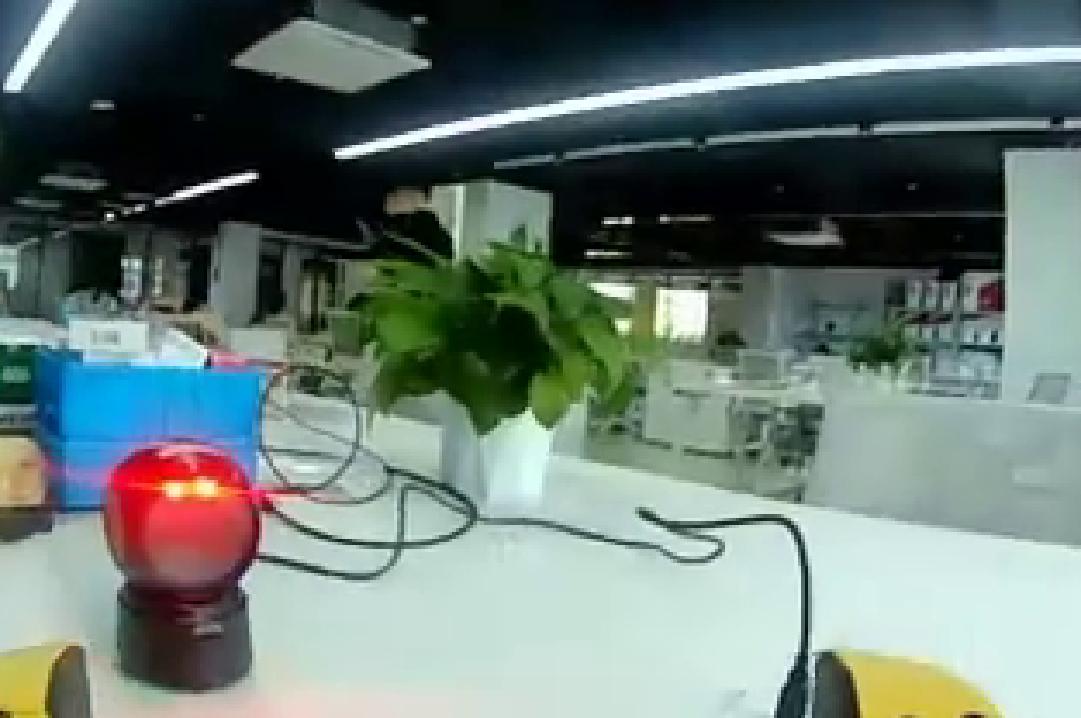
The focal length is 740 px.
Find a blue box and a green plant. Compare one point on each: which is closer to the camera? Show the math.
Blue box: at (105, 412), depth ≈ 62.2 cm
Green plant: at (502, 333), depth ≈ 80.6 cm
Comparison: 62.2 < 80.6
Answer: blue box
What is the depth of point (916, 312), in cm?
455.0
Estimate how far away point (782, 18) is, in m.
3.32
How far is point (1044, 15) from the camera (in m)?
2.57
